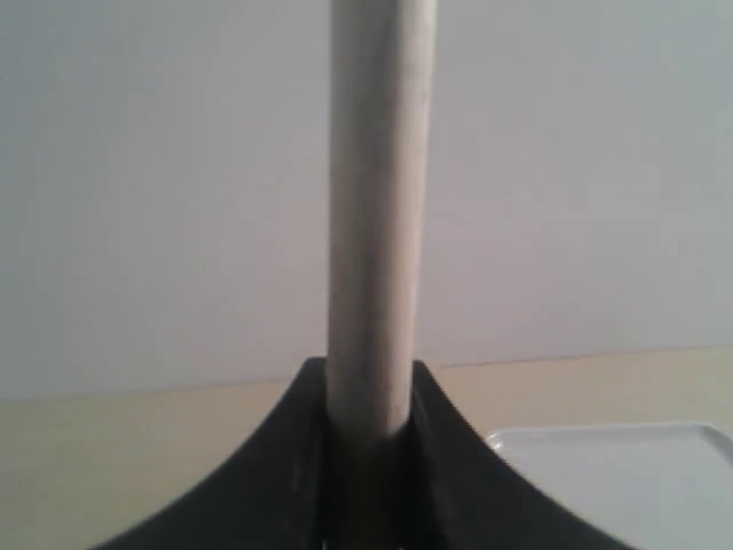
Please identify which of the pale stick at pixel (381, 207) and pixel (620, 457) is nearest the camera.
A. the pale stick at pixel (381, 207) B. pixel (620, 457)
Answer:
A
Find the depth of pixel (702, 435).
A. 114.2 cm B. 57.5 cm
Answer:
B
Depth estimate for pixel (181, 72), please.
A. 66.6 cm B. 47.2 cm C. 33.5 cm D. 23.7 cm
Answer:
B
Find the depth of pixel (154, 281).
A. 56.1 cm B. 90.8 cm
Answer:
A
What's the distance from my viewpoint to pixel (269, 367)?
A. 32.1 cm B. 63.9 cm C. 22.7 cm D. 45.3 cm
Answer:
B
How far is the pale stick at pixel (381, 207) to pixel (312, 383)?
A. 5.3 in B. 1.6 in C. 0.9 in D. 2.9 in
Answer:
B
